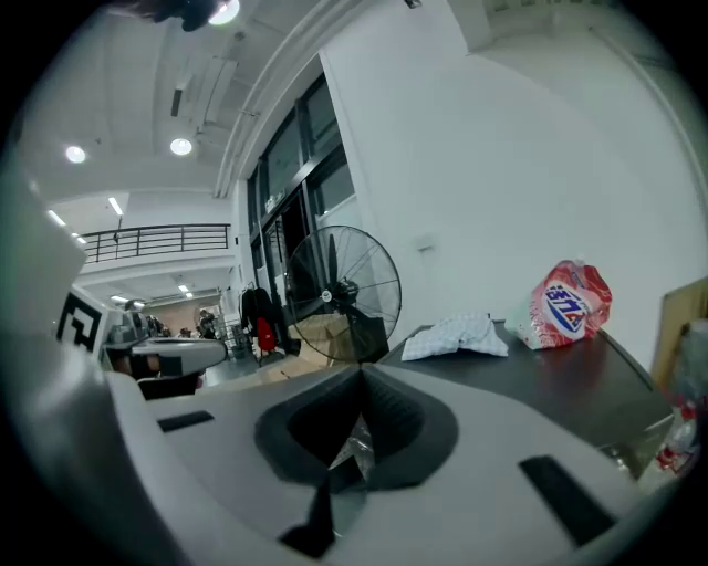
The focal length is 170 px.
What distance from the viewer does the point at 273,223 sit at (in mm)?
2736

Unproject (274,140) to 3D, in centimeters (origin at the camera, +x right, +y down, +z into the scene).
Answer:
(-190.2, -309.4, 277.3)

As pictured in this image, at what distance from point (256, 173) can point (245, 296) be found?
3155 millimetres

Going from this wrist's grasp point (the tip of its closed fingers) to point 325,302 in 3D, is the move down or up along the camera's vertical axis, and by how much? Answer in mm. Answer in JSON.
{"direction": "down", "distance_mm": 64}

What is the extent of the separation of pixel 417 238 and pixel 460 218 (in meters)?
0.26

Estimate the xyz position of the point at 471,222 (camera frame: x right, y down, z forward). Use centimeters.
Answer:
(55.5, -30.0, 73.2)

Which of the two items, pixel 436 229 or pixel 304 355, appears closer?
pixel 436 229

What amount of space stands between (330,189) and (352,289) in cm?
159.9

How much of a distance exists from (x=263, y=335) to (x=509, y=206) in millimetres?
3352

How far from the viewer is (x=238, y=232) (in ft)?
10.96

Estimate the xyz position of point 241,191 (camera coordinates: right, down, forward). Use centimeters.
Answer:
(-306.5, -230.8, 343.1)

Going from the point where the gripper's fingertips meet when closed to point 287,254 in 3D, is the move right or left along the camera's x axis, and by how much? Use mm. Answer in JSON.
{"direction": "left", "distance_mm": 1166}

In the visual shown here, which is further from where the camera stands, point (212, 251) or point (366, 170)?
point (212, 251)

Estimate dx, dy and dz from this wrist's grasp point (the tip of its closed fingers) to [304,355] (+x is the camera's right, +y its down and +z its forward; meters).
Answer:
(-0.555, 0.672, 1.420)

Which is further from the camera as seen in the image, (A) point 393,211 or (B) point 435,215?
(A) point 393,211

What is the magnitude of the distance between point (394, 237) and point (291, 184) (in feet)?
6.62

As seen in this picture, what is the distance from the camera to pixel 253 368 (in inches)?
93.62

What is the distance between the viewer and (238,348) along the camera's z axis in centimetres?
306.2

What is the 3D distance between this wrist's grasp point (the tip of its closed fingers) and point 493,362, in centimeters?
37.8

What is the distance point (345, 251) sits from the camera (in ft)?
3.03

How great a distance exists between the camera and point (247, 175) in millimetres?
3400

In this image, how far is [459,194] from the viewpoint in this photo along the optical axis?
74.3 cm

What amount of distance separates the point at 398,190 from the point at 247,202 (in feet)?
14.01

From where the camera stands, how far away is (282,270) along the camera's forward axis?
2.62 meters

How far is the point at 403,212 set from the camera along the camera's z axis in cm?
96.6

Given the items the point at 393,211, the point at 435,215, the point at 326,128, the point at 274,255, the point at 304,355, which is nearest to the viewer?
the point at 435,215

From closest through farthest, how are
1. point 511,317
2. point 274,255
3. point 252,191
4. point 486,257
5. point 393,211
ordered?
point 511,317 < point 486,257 < point 393,211 < point 274,255 < point 252,191
